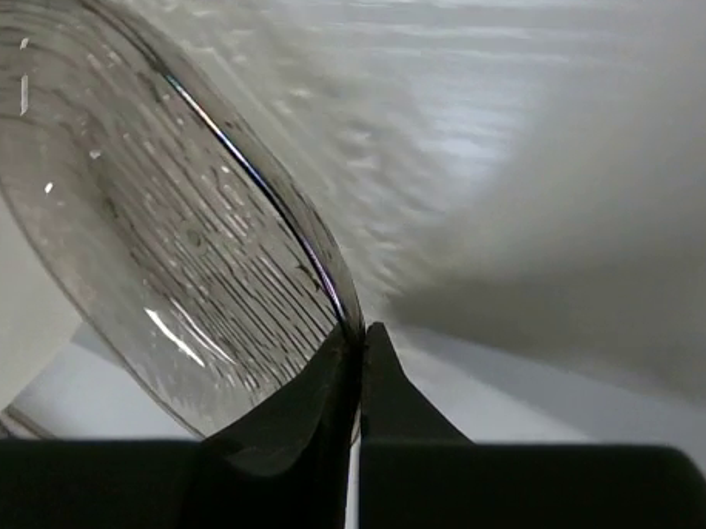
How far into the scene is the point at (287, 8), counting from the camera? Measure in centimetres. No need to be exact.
11 centimetres

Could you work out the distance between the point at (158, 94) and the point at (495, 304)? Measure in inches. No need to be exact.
4 inches

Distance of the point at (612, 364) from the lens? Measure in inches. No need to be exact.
5 inches

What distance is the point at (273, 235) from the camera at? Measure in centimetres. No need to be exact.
15 centimetres

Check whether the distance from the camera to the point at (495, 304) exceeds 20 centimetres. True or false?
false

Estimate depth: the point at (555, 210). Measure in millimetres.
102 millimetres

